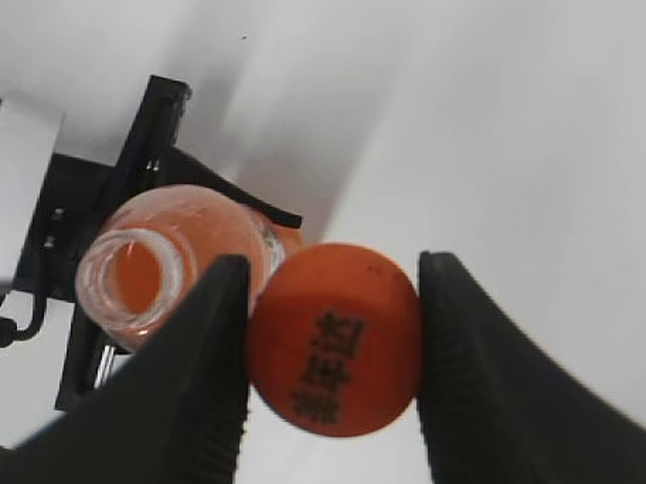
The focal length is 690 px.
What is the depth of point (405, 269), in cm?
41.7
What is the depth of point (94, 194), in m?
0.312
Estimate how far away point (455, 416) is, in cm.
8.8
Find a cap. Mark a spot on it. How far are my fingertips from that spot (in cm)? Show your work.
Where the fingertips would meet: pixel (336, 305), depth ≈ 12.1 cm
Cap: pixel (333, 338), depth ≈ 10.6 cm
Ahead = object depth − fingertip depth = 10.6 − 12.1 = -1.5 cm
Right of the fingertips ≈ 0.0 cm
Down from the fingertips ≈ 0.2 cm
Straight-line distance = √(ahead² + right² + down²) = √((-1.5)² + 0.0² + 0.2²) = 1.5 cm
